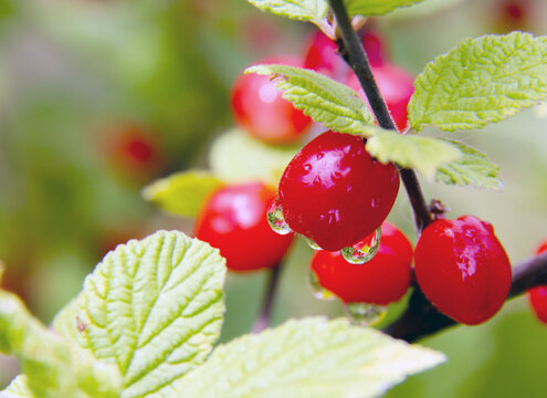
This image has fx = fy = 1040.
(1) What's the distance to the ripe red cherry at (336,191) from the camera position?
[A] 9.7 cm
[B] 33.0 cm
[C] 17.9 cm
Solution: A
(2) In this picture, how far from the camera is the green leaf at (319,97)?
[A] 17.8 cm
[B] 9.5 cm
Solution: B
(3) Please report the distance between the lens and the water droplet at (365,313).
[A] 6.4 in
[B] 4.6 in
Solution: B
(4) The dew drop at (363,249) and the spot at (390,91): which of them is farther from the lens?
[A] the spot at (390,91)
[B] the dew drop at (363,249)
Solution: A
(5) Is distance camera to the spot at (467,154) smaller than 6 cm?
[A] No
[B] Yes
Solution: A
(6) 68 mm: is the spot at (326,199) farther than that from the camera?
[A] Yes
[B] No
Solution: A
